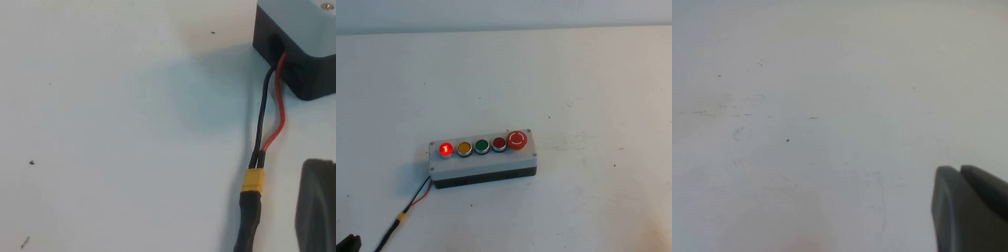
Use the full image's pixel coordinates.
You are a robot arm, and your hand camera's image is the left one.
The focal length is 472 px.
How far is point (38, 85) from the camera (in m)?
0.335
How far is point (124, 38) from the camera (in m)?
0.371
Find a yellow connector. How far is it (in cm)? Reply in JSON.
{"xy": [252, 179], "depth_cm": 25.6}
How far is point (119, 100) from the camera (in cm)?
31.9
